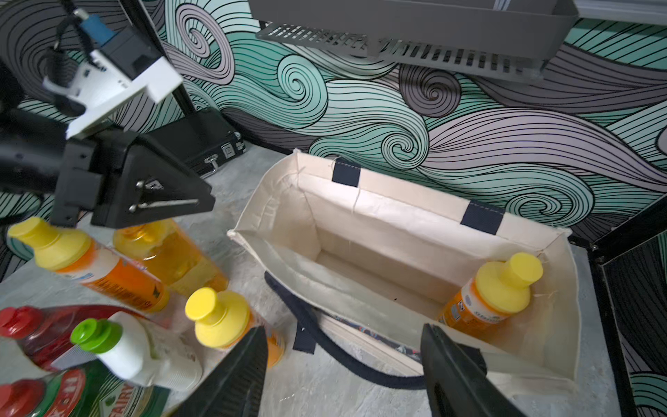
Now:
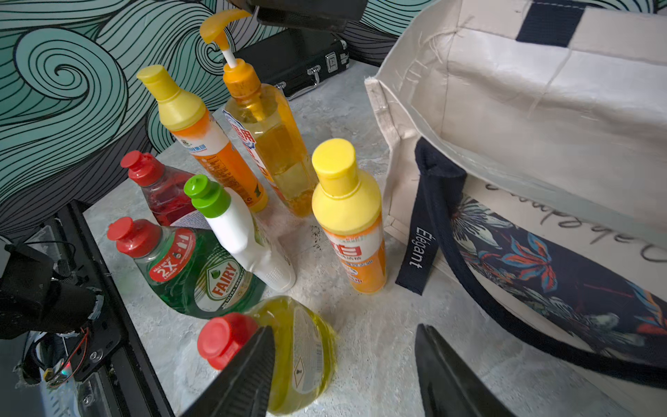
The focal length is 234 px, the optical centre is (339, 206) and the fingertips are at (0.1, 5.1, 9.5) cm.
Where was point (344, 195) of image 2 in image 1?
[216, 323]
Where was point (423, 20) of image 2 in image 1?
[273, 170]
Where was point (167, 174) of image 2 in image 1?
[47, 317]
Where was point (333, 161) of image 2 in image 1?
[199, 309]
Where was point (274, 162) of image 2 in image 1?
[169, 273]
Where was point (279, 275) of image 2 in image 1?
[182, 376]
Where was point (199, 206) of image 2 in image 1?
[88, 348]
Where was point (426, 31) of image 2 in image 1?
[276, 176]
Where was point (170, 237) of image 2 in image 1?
[56, 385]
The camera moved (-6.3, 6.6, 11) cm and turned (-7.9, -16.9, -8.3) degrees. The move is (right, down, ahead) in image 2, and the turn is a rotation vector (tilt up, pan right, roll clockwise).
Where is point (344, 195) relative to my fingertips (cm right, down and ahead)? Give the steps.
In image 1: (216, 323)
Lens distortion: small, but non-square pixels can throw off triangulation
Depth ≈ 15.4 cm
Right of the camera = (x − centre x) × depth ÷ focal length = (344 − 339) × 15.4 ÷ 234 = 0.3 cm
Down from the camera = (y − centre y) × depth ÷ focal length = (195 − 206) × 15.4 ÷ 234 = -0.7 cm
Offset = (right, down, depth) − fingertips = (0.3, -0.7, 15.4) − (0.1, 5.1, 9.5) = (0.2, -5.8, 5.9) cm
If I closed now, would that point be between the fingertips? no
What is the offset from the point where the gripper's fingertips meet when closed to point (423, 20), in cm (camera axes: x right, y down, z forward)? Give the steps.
In image 1: (273, 170)
Lens distortion: small
With the camera's turn undone = (273, 170) rotated by (7.9, 16.9, 8.3) degrees = (351, 134)
Parallax in y = 134 − 20 = 114 px
Pixels from centre = 134 − 206 = -72 px
Depth = (focal length × move down − pixels from centre × move ahead) ÷ parallax = (234 × 6.6 − (-72) × 11) ÷ 114 = (1544.4 − (-792)) ÷ 114 = 2336.4 ÷ 114 = 20.5 cm
Right of the camera ≈ 7.3 cm
Down from the camera ≈ -15.2 cm
Offset = (right, down, depth) − fingertips = (7.3, -15.2, 20.5) − (0.1, 5.1, 9.5) = (7.2, -20.3, 11.0) cm
If I closed now, would that point be between the fingertips? no
